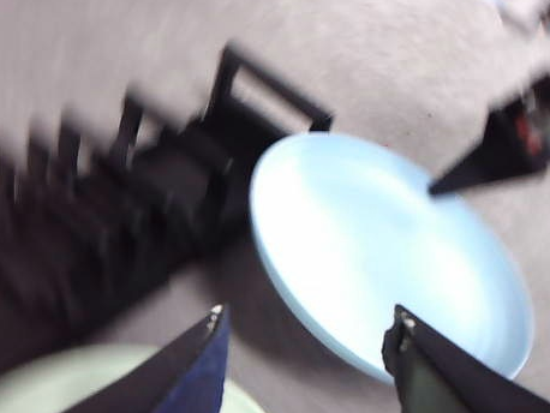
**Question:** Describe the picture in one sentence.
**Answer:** A blurry close-up shows a light blue plate beside a black rack, with dark gripper fingers at the bottom and part of a pale plate in the lower left corner.

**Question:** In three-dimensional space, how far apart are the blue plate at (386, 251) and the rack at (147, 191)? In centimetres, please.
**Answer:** 17.8 cm.

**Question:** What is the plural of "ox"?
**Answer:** Oxen

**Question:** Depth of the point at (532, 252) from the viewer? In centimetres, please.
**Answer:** 48.1 cm.

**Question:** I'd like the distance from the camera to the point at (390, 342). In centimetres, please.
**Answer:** 12.7 cm.

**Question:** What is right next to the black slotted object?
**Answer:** A light blue plate

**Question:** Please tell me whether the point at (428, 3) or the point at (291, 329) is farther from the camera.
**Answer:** The point at (428, 3).

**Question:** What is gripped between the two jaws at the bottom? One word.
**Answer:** Nothing

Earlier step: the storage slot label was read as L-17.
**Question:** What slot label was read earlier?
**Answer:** The slot label read earlier was L-17.

